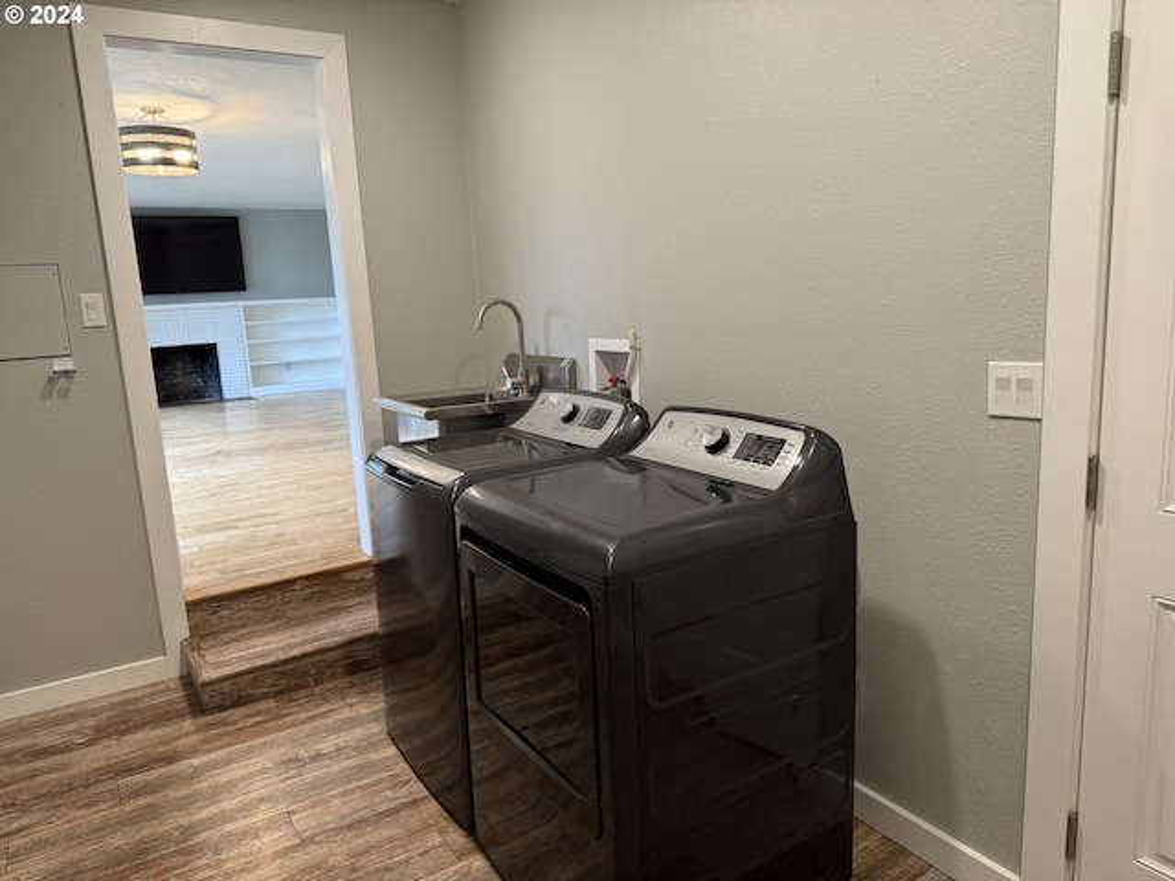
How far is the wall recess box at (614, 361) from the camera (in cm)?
275.4
